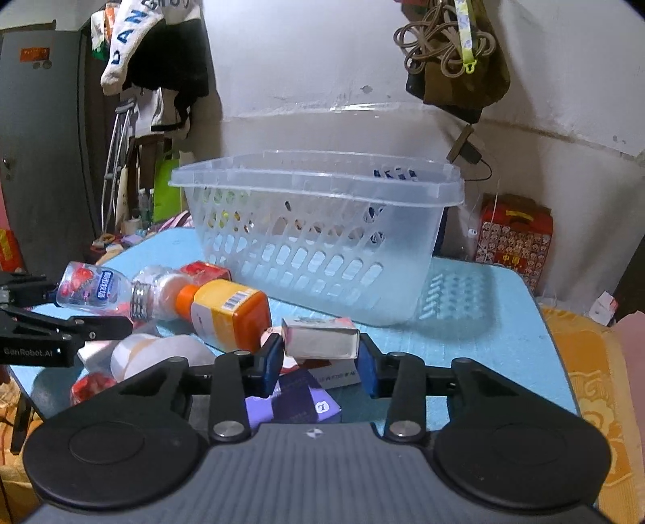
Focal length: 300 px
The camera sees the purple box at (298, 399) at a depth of 14.1 cm.
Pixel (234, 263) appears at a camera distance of 30.1 cm.
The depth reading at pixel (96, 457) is 3.6 cm.
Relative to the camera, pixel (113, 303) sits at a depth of 18.5 cm.
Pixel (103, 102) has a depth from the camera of 146.5 cm.
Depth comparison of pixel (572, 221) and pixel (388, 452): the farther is pixel (572, 221).
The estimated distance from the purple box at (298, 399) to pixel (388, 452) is 10.0 cm.
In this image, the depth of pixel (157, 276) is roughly 24.0 cm.
